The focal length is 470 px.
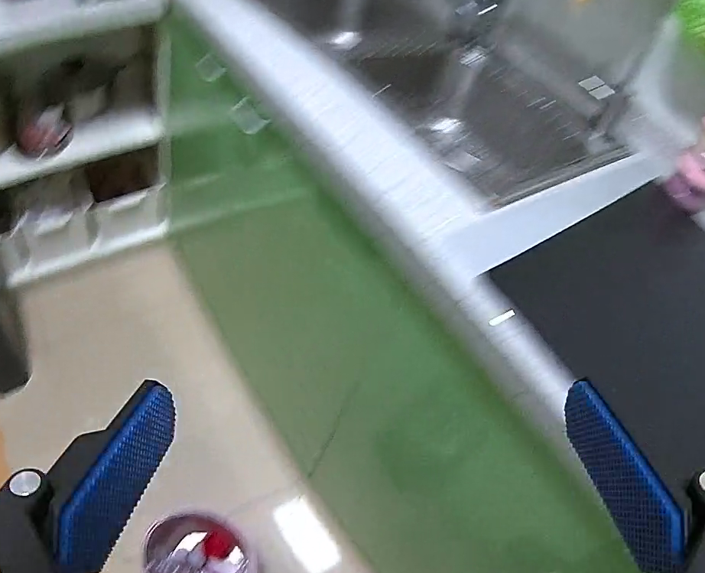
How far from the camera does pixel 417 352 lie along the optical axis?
1.498 ft

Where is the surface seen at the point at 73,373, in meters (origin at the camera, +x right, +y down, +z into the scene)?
(-0.719, 0.235, 1.047)

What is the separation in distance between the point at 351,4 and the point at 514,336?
0.846 m

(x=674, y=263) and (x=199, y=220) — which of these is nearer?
(x=674, y=263)

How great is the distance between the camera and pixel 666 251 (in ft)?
1.555

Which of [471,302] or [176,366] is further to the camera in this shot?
[176,366]

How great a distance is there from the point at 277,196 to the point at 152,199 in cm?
76.3

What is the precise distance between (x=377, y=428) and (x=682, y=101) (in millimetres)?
686

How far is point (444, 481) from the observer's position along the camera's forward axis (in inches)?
19.91

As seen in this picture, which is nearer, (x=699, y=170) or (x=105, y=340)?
(x=699, y=170)

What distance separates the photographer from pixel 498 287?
0.373 metres

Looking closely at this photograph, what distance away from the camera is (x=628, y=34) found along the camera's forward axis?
0.600 meters

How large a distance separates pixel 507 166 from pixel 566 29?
15.96 inches

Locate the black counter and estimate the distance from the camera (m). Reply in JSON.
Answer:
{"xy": [672, 323], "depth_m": 0.395}

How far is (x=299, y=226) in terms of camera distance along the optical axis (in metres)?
0.574

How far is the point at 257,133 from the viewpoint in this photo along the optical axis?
1.902 ft

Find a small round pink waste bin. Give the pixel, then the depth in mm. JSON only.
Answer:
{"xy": [204, 567], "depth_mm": 832}

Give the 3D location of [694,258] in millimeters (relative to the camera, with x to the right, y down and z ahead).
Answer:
(435, -28, 484)

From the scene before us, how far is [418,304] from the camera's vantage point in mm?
419
